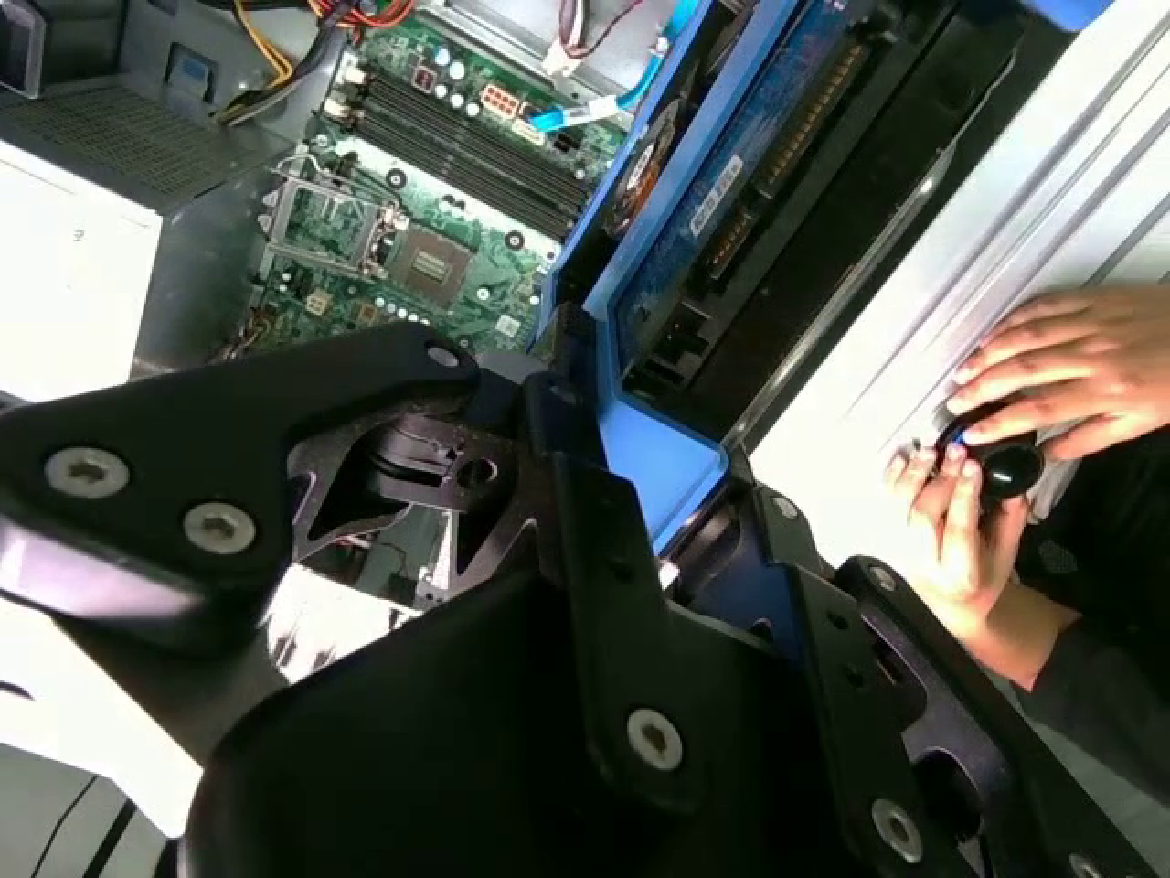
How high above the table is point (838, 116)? Point (838, 116) is 310 millimetres above the table.
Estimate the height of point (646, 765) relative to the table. Measured up from the table, point (646, 765) is at 397 millimetres.
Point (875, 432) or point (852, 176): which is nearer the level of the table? The one that's lower is point (875, 432).
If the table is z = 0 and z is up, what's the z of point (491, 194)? Point (491, 194) is 18 millimetres above the table.
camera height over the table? The lens's height over the table is 436 millimetres.
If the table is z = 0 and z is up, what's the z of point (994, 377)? Measured up from the table, point (994, 377) is at 32 millimetres.
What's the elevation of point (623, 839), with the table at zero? Relative to the table, the height of point (623, 839) is 402 millimetres.
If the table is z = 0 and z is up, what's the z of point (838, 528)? Relative to the table, the height of point (838, 528) is 0 millimetres.
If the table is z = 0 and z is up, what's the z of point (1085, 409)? Measured up from the table, point (1085, 409) is at 59 millimetres.
